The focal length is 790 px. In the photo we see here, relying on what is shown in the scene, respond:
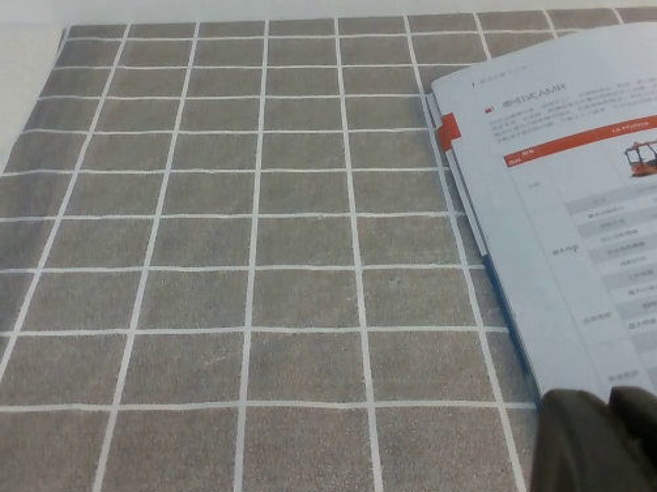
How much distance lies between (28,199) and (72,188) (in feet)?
0.077

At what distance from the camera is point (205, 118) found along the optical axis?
0.490 metres

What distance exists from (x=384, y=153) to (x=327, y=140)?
0.118ft

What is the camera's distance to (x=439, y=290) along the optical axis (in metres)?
0.366

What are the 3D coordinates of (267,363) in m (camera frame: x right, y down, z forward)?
(-0.026, 0.049, 0.327)

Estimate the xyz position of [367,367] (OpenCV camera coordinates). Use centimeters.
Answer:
(1.6, 5.0, 32.8)

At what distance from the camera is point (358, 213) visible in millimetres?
412

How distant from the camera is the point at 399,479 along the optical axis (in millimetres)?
286

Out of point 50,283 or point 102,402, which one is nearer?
point 102,402

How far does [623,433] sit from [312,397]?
22.5 cm

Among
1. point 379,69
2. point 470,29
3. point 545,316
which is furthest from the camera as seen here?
point 470,29

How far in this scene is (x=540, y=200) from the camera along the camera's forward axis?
1.299ft

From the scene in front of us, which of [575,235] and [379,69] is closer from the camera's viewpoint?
[575,235]

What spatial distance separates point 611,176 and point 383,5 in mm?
282

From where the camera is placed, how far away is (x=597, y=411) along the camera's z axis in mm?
103

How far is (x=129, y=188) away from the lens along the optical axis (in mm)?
427

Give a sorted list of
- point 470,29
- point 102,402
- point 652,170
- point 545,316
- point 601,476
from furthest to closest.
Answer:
point 470,29, point 652,170, point 545,316, point 102,402, point 601,476

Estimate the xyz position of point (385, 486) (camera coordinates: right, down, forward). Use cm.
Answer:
(2.0, 8.6, 28.4)

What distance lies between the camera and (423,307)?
35.6 centimetres

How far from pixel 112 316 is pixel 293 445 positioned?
107mm

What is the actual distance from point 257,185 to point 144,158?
2.85 inches

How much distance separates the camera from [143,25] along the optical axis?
598 mm

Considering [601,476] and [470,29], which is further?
[470,29]
